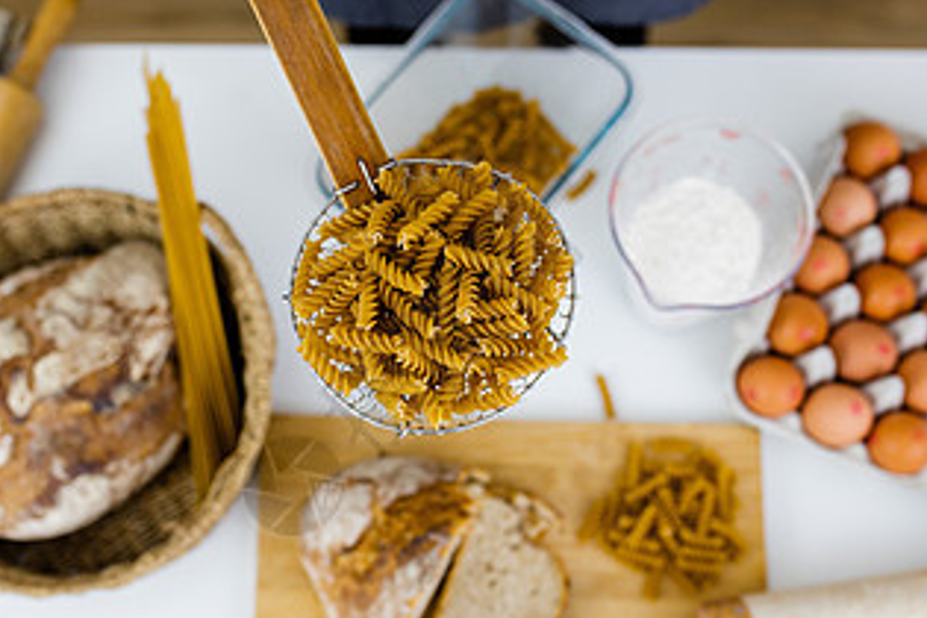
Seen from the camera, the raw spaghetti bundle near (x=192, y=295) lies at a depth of 86.1 cm.
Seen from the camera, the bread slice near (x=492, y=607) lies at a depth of 89.4 cm.
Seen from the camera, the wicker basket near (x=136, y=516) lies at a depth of 90.6 cm.
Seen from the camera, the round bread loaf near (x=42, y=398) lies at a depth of 84.8 cm.
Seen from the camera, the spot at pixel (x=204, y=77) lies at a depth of 97.0 cm.
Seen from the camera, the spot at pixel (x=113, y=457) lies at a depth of 85.8 cm.
